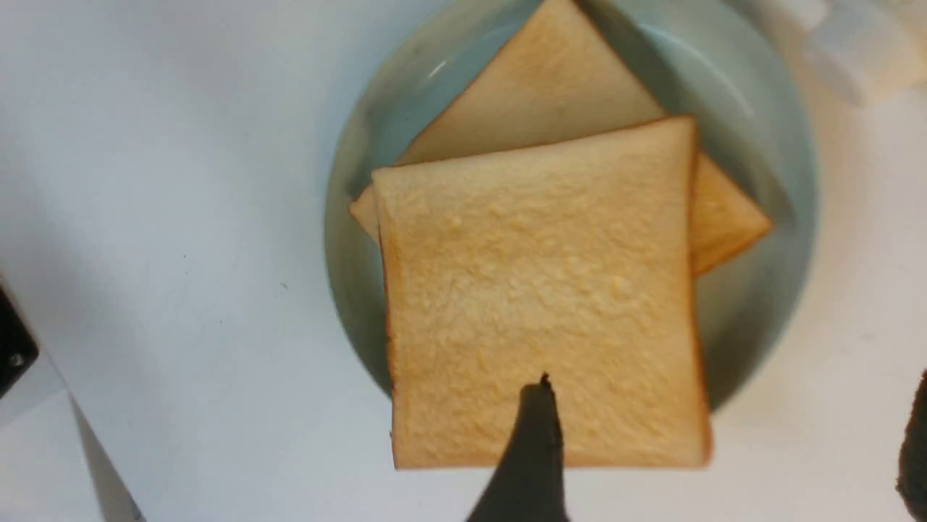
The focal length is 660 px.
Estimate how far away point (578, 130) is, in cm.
25.0
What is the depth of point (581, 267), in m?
0.239
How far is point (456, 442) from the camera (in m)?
0.250
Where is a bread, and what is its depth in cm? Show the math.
Location: (536, 234)
Edge pixels: (388, 306), (692, 291)
Span in the image = √((692 - 388)² + (306 - 291)²) = 304 px
True span ≈ 11.6 cm
Distance = focal length · true span / span in the image = 660 · 11.6 / 304 = 25.2 cm
